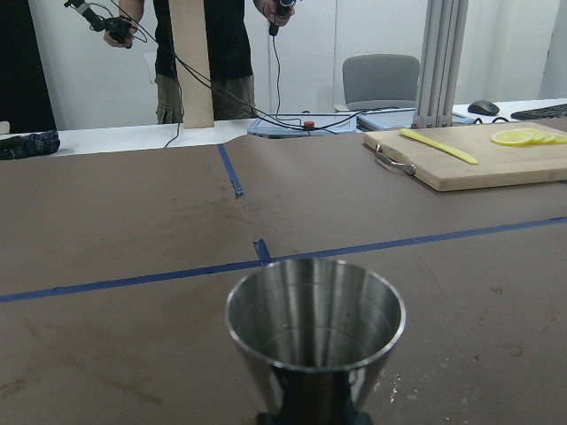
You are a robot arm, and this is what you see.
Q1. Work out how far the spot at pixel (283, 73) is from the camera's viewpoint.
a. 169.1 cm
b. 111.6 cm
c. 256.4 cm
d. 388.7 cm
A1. c.

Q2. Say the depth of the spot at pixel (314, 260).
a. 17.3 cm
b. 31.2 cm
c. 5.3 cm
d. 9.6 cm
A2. a.

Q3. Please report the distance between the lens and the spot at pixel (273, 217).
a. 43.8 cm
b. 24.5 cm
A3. a.

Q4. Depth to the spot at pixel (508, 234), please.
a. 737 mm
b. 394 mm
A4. b.

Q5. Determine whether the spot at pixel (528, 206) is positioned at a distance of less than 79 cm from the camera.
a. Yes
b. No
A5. a.

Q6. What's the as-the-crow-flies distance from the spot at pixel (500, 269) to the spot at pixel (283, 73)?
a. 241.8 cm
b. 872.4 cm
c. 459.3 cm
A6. a.

